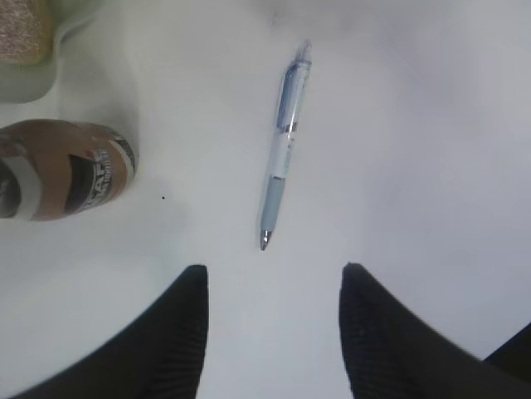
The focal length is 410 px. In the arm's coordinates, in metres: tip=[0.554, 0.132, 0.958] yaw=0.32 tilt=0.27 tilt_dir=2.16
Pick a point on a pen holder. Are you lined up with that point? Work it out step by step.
Pen holder: at (25, 83)
Where the gripper would land: (288, 204)
Gap right in the image ~ -0.192 m
Gap up in the image ~ 0.084 m
Image right, in the arm's axes = (cos(yaw), sin(yaw)) = (cos(0.32), sin(0.32)) = (0.949, 0.315)
Image up, in the arm's axes = (-sin(yaw), cos(yaw)) = (-0.315, 0.949)
Move = gap right * image right + gap up * image up = -0.192 * (0.949, 0.315) + 0.084 * (-0.315, 0.949) = (-0.209, 0.019) m
Target = tip + move = (0.554, 0.132) + (-0.209, 0.019) = (0.345, 0.151) m
Length of the move = sqrt((-0.209)**2 + 0.019**2) = 0.210 m
Lined up (within 0.02 m)? 0.210 >= 0.02, so no
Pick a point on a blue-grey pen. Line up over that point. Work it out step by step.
Blue-grey pen: at (297, 74)
Where the gripper would land: (288, 204)
Gap right in the image ~ 0.004 m
Gap up in the image ~ 0.091 m
Image right, in the arm's axes = (cos(yaw), sin(yaw)) = (cos(0.32), sin(0.32)) = (0.949, 0.315)
Image up, in the arm's axes = (-sin(yaw), cos(yaw)) = (-0.315, 0.949)
Move = gap right * image right + gap up * image up = 0.004 * (0.949, 0.315) + 0.091 * (-0.315, 0.949) = (-0.025, 0.088) m
Target = tip + move = (0.554, 0.132) + (-0.025, 0.088) = (0.529, 0.220) m
Length of the move = sqrt((-0.025)**2 + 0.088**2) = 0.091 m
Lined up already (within 0.02 m)? 0.091 >= 0.02, so no
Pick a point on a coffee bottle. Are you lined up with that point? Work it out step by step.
Coffee bottle: at (63, 168)
Where the gripper would land: (288, 204)
Gap right in the image ~ -0.115 m
Gap up in the image ~ 0.030 m
Image right, in the arm's axes = (cos(yaw), sin(yaw)) = (cos(0.32), sin(0.32)) = (0.949, 0.315)
Image up, in the arm's axes = (-sin(yaw), cos(yaw)) = (-0.315, 0.949)
Move = gap right * image right + gap up * image up = -0.115 * (0.949, 0.315) + 0.030 * (-0.315, 0.949) = (-0.119, -0.008) m
Target = tip + move = (0.554, 0.132) + (-0.119, -0.008) = (0.435, 0.124) m
Length of the move = sqrt((-0.119)**2 + (-0.008)**2) = 0.119 m
Lined up (within 0.02 m)? 0.119 >= 0.02, so no
